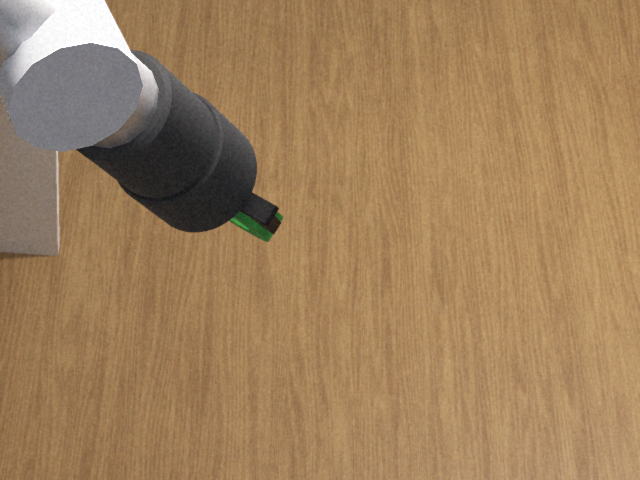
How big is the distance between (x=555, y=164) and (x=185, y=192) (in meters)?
1.636

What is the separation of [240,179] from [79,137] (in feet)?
0.531

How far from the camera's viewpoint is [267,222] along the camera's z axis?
1.020 metres

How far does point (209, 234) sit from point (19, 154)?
33.0 centimetres

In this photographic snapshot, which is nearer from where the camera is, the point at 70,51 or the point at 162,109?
the point at 70,51

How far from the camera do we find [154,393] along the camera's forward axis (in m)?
2.143

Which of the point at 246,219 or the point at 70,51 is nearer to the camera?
the point at 70,51

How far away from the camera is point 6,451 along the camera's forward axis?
205.3 cm

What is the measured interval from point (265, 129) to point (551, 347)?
0.586 m

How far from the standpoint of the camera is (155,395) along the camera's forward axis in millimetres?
2141

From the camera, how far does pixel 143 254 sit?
91.30 inches

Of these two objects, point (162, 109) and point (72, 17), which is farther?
point (162, 109)

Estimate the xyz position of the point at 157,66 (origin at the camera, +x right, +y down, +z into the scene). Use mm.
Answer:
(-94, -100, 934)

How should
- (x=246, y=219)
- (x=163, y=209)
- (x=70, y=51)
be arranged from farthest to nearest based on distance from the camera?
(x=246, y=219) > (x=163, y=209) > (x=70, y=51)

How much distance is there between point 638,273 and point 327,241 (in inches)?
18.28

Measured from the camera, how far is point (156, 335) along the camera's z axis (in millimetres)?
2215

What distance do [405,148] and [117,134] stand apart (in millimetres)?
1647

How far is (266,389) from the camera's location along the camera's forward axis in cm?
216.8

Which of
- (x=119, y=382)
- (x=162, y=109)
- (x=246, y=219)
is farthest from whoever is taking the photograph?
(x=119, y=382)

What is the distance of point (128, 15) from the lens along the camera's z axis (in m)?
2.701

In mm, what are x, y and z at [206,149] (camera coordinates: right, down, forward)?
(-68, -54, 970)

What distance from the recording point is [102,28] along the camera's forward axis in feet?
2.771

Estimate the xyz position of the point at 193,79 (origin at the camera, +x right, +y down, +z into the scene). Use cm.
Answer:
(-20.4, -25.9, 260.2)
